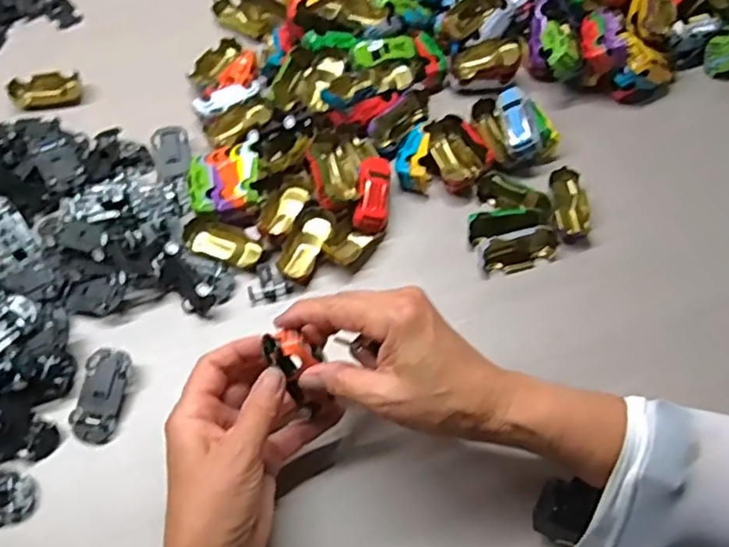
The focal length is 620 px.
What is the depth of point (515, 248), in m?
0.48
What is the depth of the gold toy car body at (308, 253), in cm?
50.4
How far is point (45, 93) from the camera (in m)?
0.57
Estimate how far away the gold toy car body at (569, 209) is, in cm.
52.8
